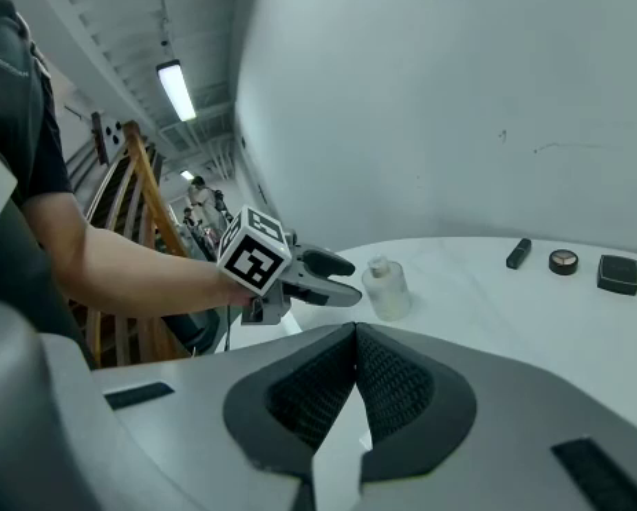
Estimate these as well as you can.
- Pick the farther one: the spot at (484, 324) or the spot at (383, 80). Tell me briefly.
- The spot at (383, 80), I'd say.
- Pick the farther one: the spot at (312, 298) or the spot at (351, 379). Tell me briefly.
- The spot at (312, 298), I'd say.
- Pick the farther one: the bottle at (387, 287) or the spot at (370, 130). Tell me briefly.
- The spot at (370, 130), I'd say.
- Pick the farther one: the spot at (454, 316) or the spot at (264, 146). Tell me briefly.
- The spot at (264, 146), I'd say.
